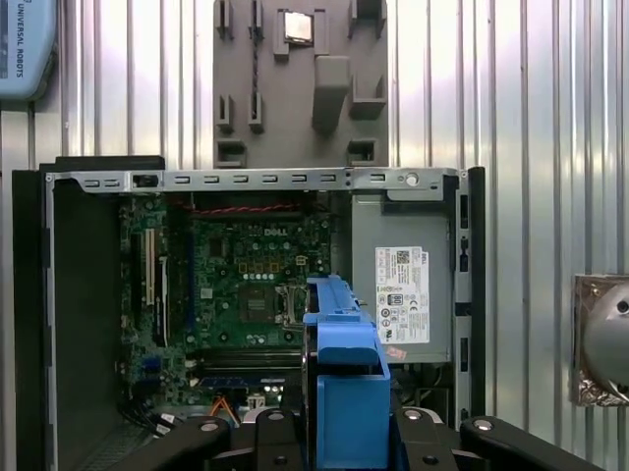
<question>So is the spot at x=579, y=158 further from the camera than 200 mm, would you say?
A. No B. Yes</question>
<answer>B. Yes</answer>
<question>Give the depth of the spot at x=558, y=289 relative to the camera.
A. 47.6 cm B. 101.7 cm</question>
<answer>A. 47.6 cm</answer>
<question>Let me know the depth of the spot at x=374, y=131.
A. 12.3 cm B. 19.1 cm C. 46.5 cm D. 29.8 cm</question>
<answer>C. 46.5 cm</answer>
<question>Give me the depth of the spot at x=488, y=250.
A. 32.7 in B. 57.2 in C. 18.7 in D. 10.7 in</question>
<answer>C. 18.7 in</answer>
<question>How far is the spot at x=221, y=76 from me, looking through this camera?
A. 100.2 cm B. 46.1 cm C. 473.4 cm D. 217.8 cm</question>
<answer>B. 46.1 cm</answer>
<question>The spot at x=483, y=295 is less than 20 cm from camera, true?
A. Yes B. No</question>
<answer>B. No</answer>
